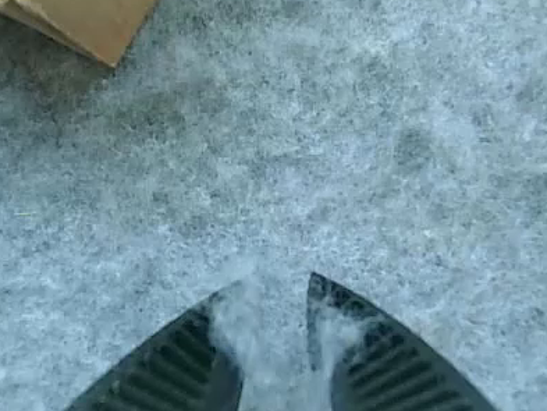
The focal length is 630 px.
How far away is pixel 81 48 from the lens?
0.131 m

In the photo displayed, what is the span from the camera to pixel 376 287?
13.1cm

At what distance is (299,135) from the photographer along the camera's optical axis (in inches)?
5.29

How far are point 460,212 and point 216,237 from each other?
0.170 ft

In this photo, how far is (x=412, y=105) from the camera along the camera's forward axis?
5.15 inches

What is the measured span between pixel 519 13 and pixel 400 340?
7.1 cm

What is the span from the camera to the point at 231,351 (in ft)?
0.392

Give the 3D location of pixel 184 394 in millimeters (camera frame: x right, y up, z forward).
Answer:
(-14, -31, 103)

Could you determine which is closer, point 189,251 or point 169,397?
point 169,397

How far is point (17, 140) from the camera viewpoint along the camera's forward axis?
0.476ft

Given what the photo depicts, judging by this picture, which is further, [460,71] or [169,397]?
[460,71]

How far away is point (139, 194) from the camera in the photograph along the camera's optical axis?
140 mm

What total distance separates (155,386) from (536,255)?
0.256 ft

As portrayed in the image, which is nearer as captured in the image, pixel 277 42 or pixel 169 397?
pixel 169 397

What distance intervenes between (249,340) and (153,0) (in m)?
0.078

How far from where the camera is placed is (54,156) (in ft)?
0.471

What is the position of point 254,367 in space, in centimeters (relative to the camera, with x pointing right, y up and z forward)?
(-0.4, -3.5, 13.5)

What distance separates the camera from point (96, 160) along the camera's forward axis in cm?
14.2

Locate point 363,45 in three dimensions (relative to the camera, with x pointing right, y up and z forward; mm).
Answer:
(19, 34, 133)
